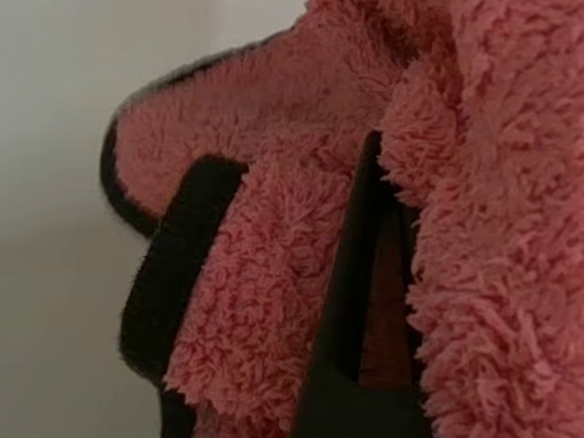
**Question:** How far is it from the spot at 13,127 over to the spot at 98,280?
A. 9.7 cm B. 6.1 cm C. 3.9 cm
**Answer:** B. 6.1 cm

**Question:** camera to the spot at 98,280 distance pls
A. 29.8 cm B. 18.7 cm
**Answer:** A. 29.8 cm

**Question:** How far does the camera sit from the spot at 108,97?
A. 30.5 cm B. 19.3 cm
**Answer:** A. 30.5 cm

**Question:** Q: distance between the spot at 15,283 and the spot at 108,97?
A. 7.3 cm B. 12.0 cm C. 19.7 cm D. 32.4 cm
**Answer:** A. 7.3 cm

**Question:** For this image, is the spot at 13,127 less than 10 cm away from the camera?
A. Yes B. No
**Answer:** B. No

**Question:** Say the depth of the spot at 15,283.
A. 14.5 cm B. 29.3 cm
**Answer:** B. 29.3 cm

